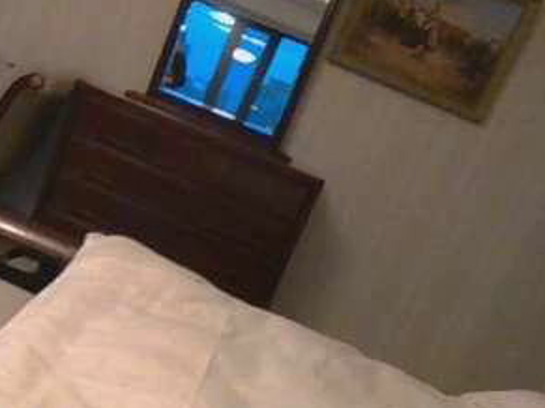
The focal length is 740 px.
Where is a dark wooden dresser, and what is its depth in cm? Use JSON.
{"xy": [150, 176], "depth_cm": 322.1}
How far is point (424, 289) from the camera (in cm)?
374.4
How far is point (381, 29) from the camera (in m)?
3.47
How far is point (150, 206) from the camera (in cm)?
325.0
